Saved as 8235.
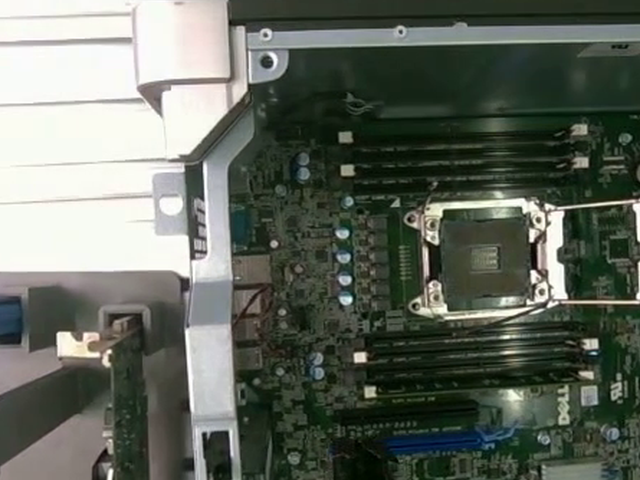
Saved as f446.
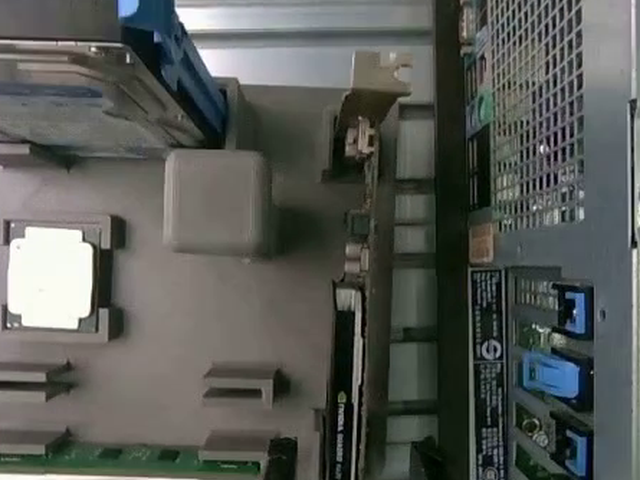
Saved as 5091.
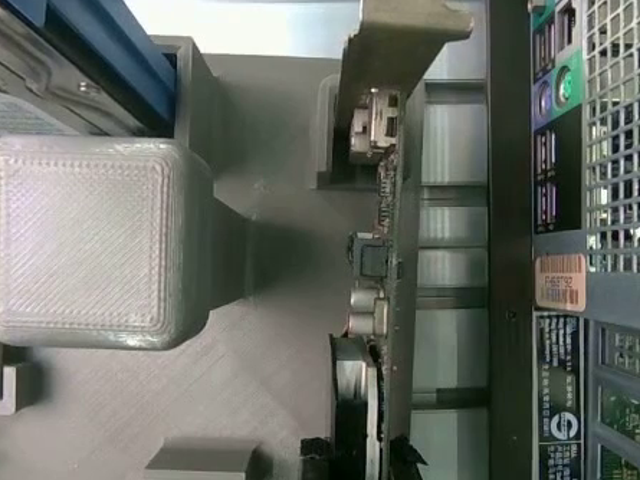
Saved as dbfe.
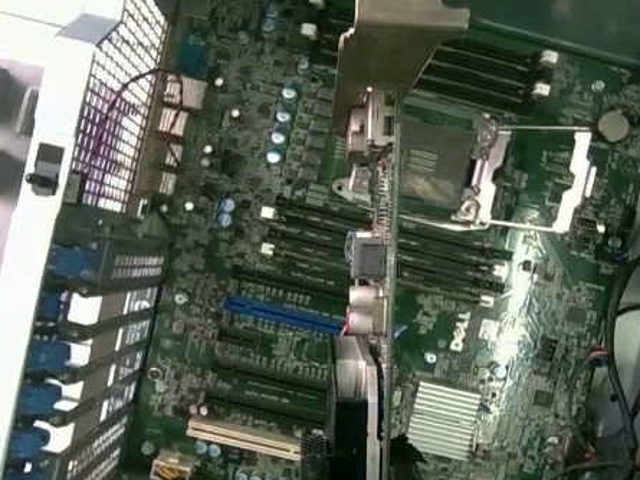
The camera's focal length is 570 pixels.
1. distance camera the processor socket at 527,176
around 14.3 inches
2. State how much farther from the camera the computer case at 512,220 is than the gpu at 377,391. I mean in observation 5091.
around 2.7 inches
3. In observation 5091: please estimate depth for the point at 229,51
around 8.7 inches
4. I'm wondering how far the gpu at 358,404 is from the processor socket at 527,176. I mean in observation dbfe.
around 10.8 inches
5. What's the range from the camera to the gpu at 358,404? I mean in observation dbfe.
around 5.2 inches
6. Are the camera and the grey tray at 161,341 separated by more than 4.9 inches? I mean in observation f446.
yes
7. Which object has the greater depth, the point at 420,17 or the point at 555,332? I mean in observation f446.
the point at 420,17
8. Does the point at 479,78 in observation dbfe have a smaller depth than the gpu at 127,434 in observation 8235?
no
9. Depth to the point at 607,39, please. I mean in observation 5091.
around 5.9 inches
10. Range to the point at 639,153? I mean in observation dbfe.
around 14.4 inches
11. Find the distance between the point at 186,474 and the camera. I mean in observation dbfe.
around 13.2 inches
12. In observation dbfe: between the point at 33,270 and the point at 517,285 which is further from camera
the point at 517,285
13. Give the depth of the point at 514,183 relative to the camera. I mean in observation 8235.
around 14.4 inches
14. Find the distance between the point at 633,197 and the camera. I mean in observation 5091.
around 5.3 inches
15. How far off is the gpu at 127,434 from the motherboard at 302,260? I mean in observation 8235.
around 5.7 inches
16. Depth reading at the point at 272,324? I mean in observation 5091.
around 8.3 inches
